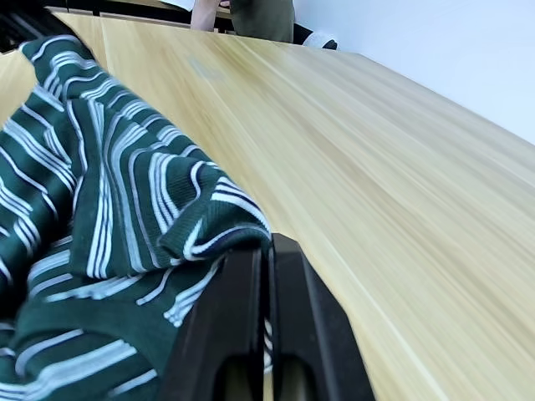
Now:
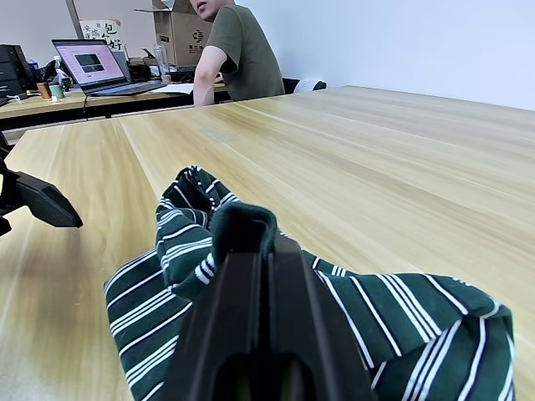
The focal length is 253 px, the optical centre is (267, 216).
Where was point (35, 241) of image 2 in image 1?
out of view
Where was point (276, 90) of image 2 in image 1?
[283, 35]
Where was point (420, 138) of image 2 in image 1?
[395, 128]
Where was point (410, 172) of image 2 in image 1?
[369, 158]
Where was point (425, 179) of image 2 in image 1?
[378, 168]
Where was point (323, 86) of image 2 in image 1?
[334, 46]
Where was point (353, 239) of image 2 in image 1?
[288, 204]
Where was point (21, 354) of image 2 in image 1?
out of view
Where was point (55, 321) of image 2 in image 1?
out of view
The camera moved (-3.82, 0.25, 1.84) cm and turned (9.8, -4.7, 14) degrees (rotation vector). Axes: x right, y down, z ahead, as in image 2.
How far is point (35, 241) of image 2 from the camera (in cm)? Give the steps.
Match in image 1: out of view, so can't triangulate
Depth ~ 26.1 cm
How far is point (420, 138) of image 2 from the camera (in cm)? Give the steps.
Match in image 1: (395, 128)
Lens distortion: small
With the camera's turn undone = (395, 128) rotated by (-9.8, 4.7, -14) degrees = (394, 141)
Parallax in x = 394 - 420 = -26 px
Pixels from centre = 394 - 267 = 127 px
Depth = (focal length * move right - pixels from centre * move ahead) / parallax = (253 * (-3.82) - 127 * 1.84) / (-26) = (-966.46 - 233.68) / (-26) = -1200.14 / (-26) = 46.2 cm
